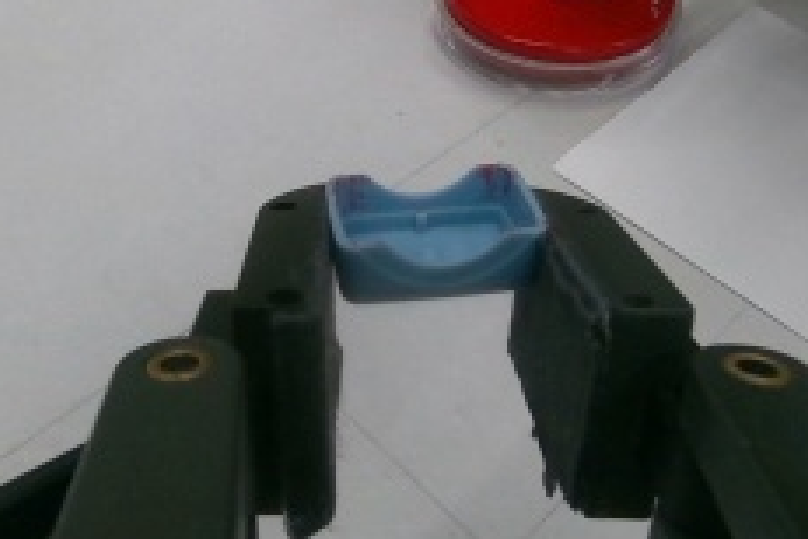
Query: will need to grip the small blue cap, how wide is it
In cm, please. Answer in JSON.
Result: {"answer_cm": 1.2}
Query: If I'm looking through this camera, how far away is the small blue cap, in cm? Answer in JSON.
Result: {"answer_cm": 8.6}
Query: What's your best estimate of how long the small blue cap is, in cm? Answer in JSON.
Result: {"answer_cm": 2.4}
